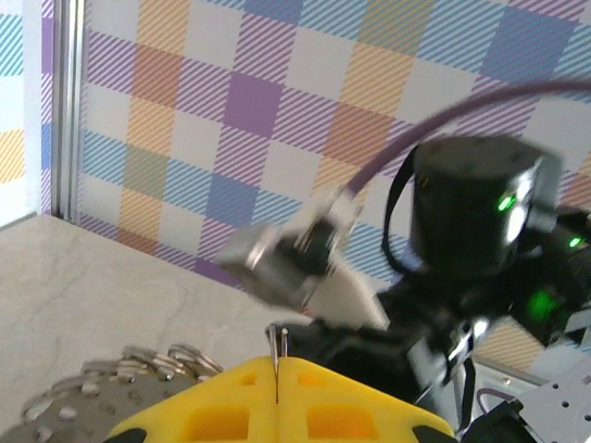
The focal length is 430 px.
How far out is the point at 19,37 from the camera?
0.62 m

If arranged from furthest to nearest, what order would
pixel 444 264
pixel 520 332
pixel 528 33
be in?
pixel 520 332, pixel 528 33, pixel 444 264

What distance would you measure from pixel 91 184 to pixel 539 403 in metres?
0.79

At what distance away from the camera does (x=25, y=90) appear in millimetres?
671

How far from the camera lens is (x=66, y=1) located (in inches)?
26.26

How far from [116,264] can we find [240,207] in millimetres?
231

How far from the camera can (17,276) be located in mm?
613

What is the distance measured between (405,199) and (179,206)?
0.40 metres

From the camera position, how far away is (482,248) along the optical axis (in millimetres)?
214

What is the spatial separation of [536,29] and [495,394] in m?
0.51

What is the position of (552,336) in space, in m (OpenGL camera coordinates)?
(0.141, -0.063, -0.240)

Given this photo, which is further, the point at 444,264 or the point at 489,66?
the point at 489,66

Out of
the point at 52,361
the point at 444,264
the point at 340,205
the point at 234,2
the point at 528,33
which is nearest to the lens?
the point at 340,205

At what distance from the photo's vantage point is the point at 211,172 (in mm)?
747

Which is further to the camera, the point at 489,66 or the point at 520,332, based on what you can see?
the point at 520,332

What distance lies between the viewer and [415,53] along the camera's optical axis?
23.83 inches

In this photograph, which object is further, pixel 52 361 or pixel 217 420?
pixel 52 361

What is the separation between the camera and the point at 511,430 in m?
0.40

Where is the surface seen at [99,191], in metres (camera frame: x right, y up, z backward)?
(-0.387, 0.059, -0.821)

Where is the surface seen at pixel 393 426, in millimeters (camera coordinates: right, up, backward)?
(15, -31, -64)

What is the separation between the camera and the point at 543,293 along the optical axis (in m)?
0.24

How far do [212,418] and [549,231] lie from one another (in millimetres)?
226

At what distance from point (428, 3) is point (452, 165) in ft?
1.53
